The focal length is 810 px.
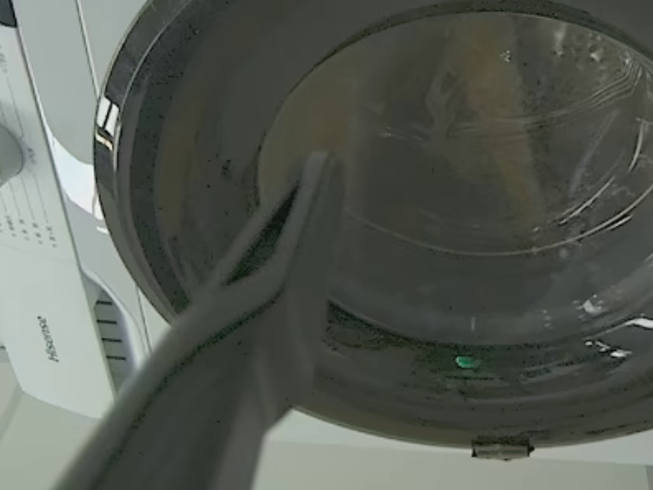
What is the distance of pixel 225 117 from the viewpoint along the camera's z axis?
48.7 cm

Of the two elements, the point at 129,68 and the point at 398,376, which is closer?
the point at 129,68

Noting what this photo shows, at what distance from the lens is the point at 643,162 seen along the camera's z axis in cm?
53.1

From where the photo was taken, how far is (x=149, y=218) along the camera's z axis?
53.8cm

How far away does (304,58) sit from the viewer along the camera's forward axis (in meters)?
0.46

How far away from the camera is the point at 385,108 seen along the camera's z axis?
20.40 inches

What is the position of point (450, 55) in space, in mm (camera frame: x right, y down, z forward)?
(73, -115, 484)

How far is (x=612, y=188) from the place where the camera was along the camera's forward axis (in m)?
0.55

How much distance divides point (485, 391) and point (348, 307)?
0.13 meters

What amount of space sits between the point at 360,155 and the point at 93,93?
167 mm

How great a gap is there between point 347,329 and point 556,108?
0.24 metres

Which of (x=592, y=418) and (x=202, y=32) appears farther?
(x=592, y=418)

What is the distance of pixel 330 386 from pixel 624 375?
222 millimetres

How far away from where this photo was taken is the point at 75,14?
0.49 metres

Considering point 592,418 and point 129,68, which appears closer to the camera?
point 129,68

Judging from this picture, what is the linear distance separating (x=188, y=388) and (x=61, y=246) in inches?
22.92

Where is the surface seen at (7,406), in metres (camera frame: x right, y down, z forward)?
(-0.555, 0.278, 1.637)

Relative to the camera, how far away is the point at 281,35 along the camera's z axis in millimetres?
435

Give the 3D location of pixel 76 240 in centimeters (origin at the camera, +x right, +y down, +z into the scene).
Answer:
(-17.4, -0.7, 63.0)

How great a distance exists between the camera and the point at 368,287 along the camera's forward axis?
0.64 meters
